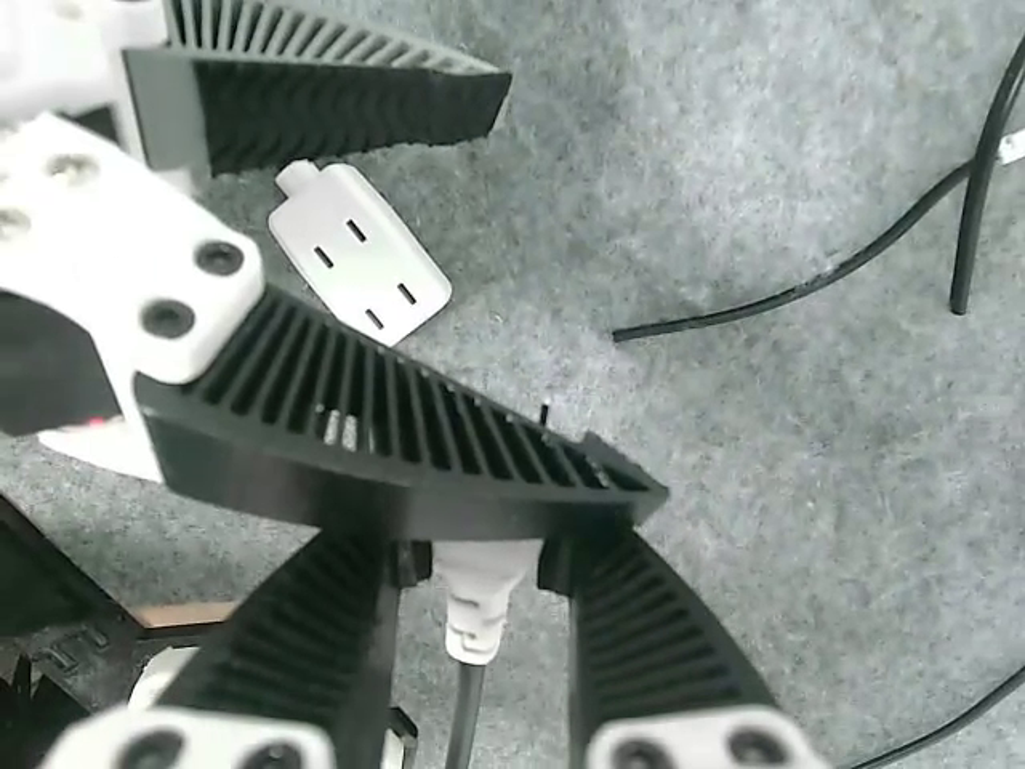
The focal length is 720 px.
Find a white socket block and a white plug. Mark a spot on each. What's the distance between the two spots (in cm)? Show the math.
White socket block: at (361, 273), depth ≈ 20.5 cm
White plug: at (478, 616), depth ≈ 12.4 cm
Difference across the image ≈ 8.1 cm
Depth difference = 20.5 - 12.4 = 8.1 cm
Distance = sqrt(difference across the image^2 + depth difference^2) = sqrt(8.1^2 + 8.1^2) = 11.5 cm
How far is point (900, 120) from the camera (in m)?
0.22
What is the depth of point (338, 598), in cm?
9.6
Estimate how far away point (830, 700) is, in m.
0.29
